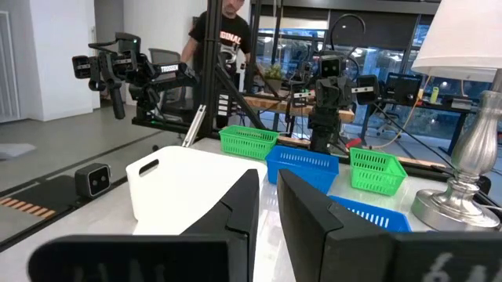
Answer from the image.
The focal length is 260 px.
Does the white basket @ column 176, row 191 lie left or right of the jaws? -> Left.
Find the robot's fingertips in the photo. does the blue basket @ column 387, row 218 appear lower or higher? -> Lower.
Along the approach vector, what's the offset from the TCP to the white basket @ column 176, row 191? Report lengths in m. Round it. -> About 0.32 m.
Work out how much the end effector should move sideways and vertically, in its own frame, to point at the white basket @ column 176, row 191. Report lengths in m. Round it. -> 0.15 m to the left, then 0.20 m down.
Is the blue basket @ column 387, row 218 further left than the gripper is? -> No.
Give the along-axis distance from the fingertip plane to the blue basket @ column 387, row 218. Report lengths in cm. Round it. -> About 22 cm.
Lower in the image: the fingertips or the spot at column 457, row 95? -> The fingertips.
